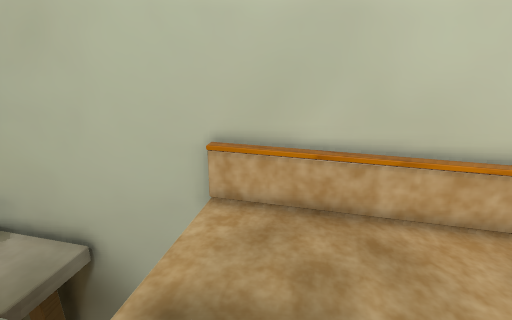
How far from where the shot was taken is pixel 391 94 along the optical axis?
0.389 meters

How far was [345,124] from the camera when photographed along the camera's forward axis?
41.5 cm

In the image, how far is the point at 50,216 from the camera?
24.34 inches

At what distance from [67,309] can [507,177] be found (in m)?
0.965

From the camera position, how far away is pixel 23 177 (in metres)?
0.598

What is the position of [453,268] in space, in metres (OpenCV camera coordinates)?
(0.232, 0.128, 0.325)

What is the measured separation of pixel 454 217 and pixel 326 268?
0.226 metres

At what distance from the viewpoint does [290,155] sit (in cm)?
42.3

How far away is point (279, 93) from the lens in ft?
1.384

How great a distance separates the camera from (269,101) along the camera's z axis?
1.408 feet

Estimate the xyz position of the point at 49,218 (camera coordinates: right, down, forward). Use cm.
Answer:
(-46.4, 13.1, 62.1)

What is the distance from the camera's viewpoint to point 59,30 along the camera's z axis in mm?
468

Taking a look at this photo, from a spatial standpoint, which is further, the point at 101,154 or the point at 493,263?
the point at 101,154

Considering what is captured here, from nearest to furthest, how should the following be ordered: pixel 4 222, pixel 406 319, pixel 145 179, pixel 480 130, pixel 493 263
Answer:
pixel 406 319 → pixel 493 263 → pixel 480 130 → pixel 145 179 → pixel 4 222

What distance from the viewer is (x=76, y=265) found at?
1.874 feet

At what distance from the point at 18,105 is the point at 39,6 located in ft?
0.644

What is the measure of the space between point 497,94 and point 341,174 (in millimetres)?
222

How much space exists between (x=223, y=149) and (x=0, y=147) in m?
0.508

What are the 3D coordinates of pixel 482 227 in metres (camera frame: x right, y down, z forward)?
(0.326, 0.097, 0.398)

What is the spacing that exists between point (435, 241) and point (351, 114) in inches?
8.18

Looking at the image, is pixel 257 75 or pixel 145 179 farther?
pixel 145 179

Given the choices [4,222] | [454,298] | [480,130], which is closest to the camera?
[454,298]

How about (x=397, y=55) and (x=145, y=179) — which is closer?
(x=397, y=55)
